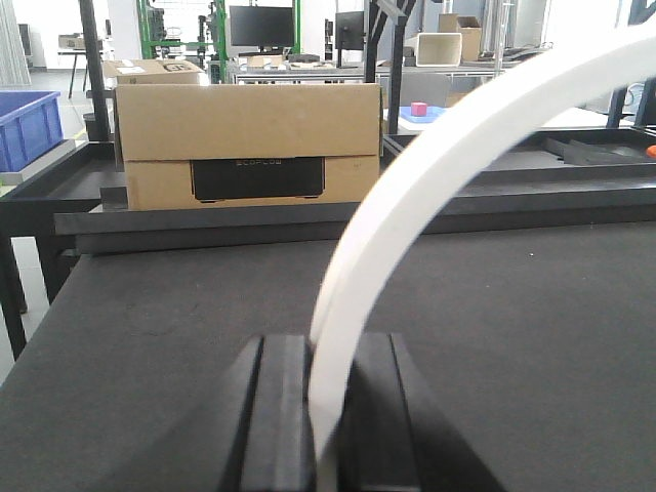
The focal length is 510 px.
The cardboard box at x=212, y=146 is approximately 8.3 inches in width.
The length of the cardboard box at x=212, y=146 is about 17.6 inches.
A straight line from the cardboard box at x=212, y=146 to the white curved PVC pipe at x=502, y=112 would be 32.8 inches long.
